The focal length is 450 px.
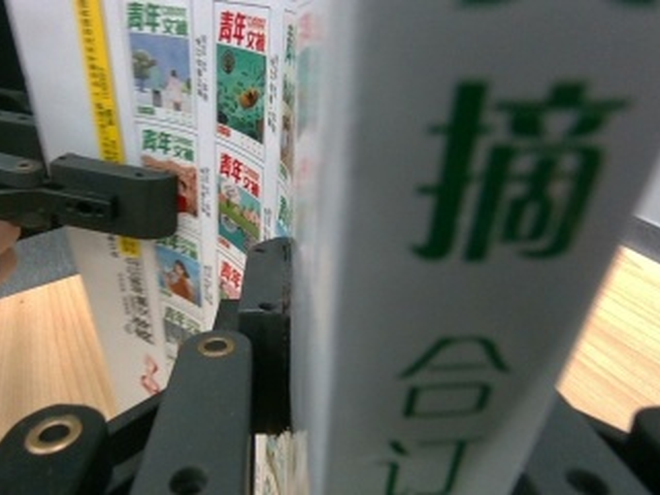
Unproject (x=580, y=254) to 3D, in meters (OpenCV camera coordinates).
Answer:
(0.020, 0.001, 0.037)

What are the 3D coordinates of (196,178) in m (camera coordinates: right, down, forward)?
(-0.045, -0.023, 0.146)

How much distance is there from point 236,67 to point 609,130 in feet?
0.374

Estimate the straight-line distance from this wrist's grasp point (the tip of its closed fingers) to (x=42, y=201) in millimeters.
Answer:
96

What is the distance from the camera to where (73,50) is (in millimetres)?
135

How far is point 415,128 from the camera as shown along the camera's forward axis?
1.24 inches

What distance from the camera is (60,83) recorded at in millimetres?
140

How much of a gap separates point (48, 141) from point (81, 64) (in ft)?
0.103

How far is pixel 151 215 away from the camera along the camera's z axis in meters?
0.143

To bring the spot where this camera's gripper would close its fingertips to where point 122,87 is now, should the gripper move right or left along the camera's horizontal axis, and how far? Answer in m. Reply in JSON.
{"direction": "left", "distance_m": 0.065}

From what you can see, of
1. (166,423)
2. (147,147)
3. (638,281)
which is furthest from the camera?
(638,281)

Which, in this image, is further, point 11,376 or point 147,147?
point 11,376

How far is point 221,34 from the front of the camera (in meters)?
0.125

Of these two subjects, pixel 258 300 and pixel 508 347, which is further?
pixel 258 300

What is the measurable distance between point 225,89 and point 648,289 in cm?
33.9

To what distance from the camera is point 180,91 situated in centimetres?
13.6

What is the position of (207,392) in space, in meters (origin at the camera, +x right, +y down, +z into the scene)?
(-0.017, 0.020, 0.061)

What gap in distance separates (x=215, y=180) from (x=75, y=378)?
19.7 cm

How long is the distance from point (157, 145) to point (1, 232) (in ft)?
0.279

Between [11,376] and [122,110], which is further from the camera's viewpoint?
[11,376]

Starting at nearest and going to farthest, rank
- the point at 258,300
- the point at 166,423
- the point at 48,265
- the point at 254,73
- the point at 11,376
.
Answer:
the point at 166,423, the point at 258,300, the point at 254,73, the point at 11,376, the point at 48,265

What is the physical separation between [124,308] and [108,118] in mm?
81

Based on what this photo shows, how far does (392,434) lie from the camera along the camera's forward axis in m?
0.047

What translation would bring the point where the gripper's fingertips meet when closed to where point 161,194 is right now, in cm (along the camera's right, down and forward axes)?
(-5.3, -2.4, 3.0)

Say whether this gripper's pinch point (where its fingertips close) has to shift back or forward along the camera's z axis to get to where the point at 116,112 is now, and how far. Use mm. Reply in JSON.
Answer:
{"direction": "forward", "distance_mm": 30}

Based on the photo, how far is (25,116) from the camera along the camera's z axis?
6.56 inches

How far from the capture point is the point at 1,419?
0.238m
